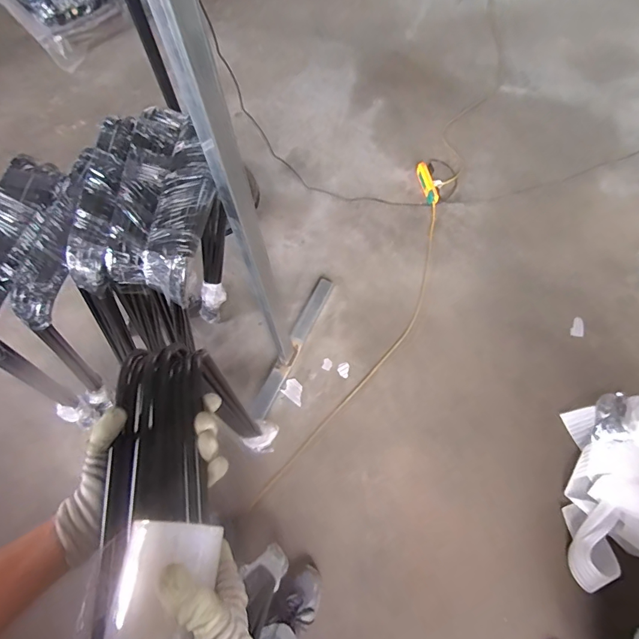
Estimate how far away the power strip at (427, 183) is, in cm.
169.4
